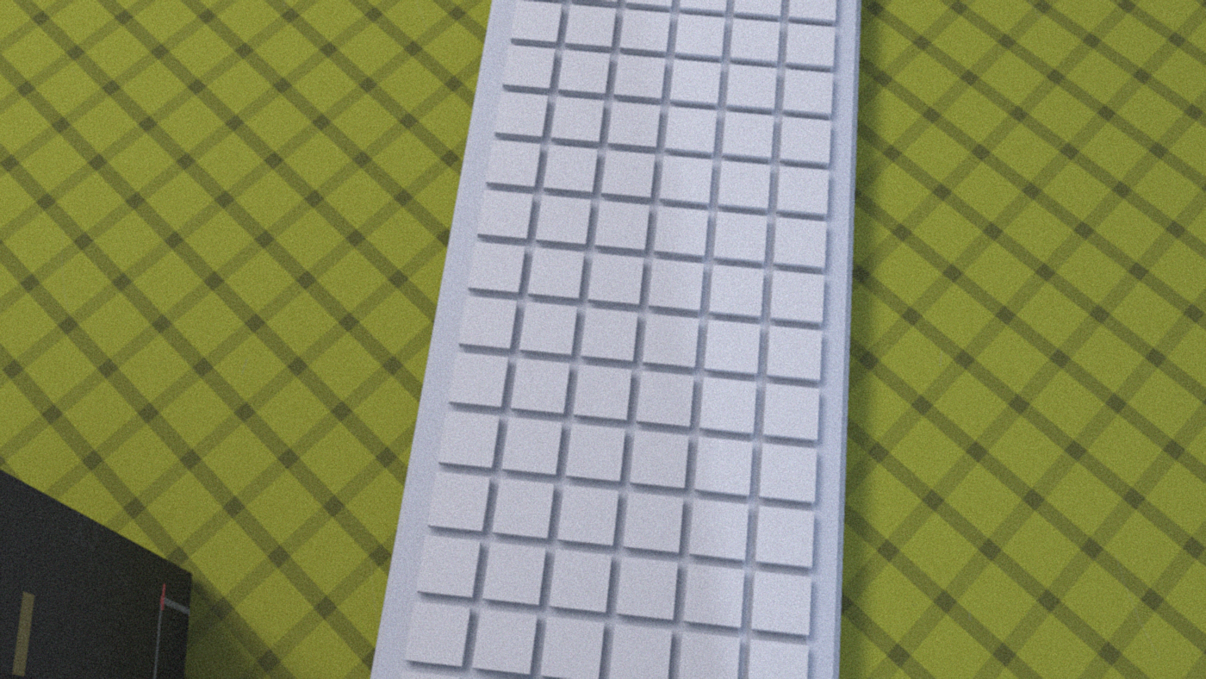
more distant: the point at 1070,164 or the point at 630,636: The point at 1070,164
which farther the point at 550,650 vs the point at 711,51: The point at 711,51
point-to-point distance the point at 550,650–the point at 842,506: 94 mm
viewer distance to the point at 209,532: 350 mm
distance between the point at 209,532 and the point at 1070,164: 309 mm
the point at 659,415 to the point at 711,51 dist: 133 mm
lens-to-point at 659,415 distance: 343 mm
